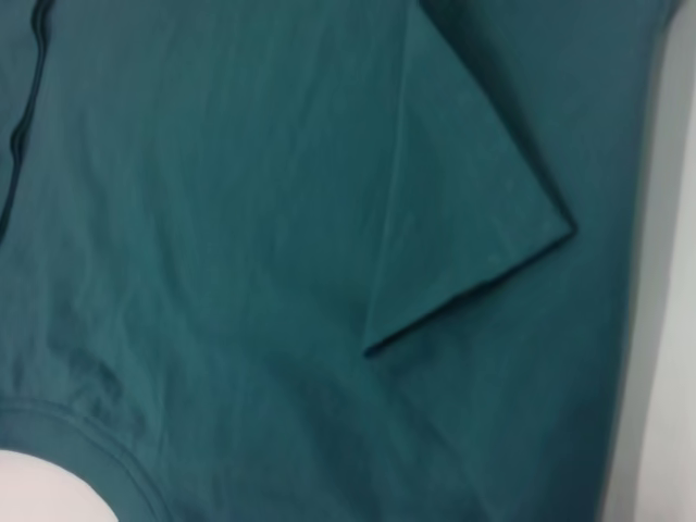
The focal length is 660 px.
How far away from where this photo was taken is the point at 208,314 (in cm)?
29.2

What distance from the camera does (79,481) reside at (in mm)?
318

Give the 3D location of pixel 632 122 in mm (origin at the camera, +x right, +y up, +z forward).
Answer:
(89, 45, 214)

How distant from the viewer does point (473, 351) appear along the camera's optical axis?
0.737ft

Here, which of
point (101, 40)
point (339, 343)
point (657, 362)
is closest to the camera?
point (657, 362)

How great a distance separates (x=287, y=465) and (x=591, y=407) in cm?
11.5

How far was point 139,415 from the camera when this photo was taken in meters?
0.302

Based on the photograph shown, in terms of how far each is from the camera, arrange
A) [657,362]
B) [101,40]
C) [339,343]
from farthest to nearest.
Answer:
[101,40]
[339,343]
[657,362]

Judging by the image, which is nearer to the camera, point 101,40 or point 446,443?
point 446,443

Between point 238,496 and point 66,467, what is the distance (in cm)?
11.2

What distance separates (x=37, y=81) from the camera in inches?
15.93

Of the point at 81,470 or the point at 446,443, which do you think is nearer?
the point at 446,443

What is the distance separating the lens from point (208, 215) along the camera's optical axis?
0.999ft

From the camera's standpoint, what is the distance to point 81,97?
0.377 meters

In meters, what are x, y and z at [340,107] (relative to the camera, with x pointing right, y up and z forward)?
(-0.006, 0.065, 0.277)

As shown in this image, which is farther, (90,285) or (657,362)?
(90,285)

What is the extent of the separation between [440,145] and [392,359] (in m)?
0.081

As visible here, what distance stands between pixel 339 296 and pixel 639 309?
10.7cm

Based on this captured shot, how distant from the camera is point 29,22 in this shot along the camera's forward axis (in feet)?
1.380

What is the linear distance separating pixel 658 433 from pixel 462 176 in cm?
10.4

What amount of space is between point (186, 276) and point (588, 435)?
0.185 m

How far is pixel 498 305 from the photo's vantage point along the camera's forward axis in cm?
22.3

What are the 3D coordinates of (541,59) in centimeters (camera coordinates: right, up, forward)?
(6.5, 7.1, 23.3)
